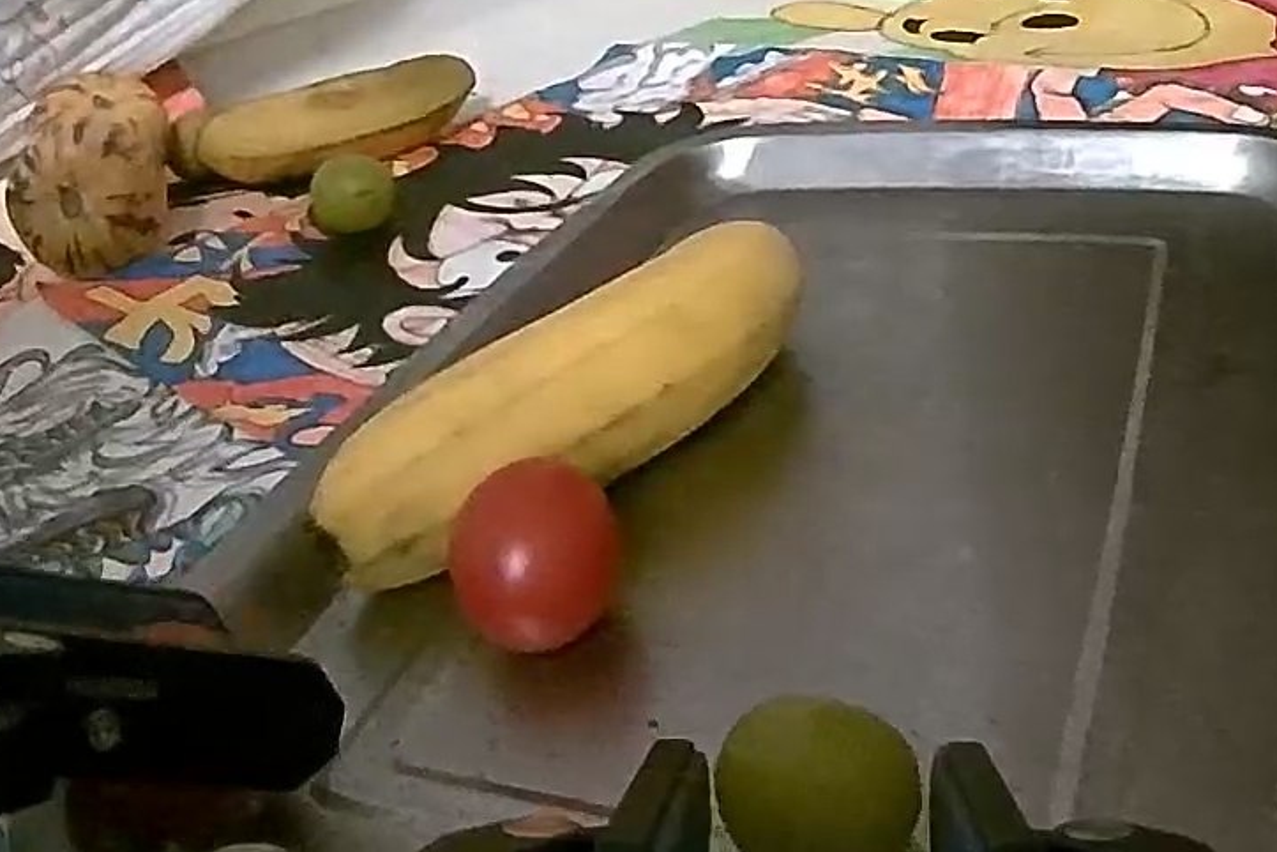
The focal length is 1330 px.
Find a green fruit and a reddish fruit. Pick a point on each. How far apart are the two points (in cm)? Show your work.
Green fruit: at (811, 783), depth ~ 14.5 cm
Reddish fruit: at (537, 536), depth ~ 20.3 cm
Gap in the image plane ~ 4.9 cm
Depth gap = 20.3 - 14.5 = 5.8 cm
Straight-line distance = sqrt(gap in the image plane**2 + depth gap**2) = sqrt(4.9**2 + 5.8**2) = 7.6 cm
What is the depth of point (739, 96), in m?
0.449
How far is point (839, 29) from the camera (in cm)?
53.0
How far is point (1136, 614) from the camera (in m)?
0.204
